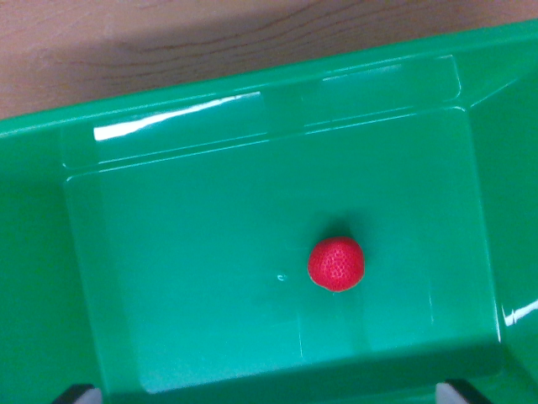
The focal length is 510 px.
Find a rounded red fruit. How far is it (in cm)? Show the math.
Pixel: (337, 257)
Endpoints: (308, 264), (364, 264)
Size in pixels = 364 - 308 = 56 px
Actual size ~ 5.0 cm
Distance from the camera = focal length * actual size / size in pixels = 510 * 5.0 / 56 = 45.5 cm
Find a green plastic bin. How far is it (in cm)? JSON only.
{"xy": [165, 214], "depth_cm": 49.4}
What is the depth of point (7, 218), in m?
0.418
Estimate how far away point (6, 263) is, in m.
0.408
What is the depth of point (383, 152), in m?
0.478
